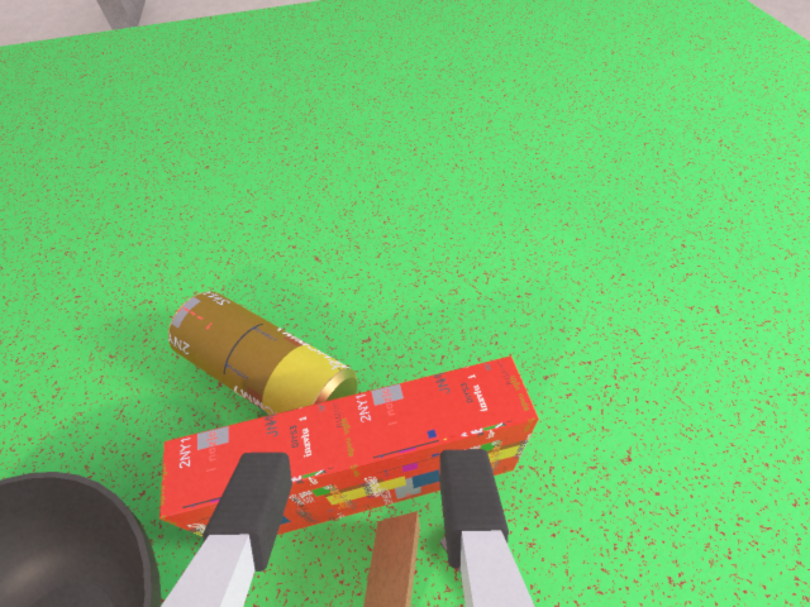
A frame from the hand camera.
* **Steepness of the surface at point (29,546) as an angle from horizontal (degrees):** 49
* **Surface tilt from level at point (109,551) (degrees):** 40
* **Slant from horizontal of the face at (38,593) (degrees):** 11
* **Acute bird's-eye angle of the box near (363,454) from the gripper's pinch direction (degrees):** 13
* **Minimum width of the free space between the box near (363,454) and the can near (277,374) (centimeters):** 0.8
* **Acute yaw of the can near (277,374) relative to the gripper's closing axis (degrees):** 33
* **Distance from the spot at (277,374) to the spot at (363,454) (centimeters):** 9.7
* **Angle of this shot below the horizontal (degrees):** 54
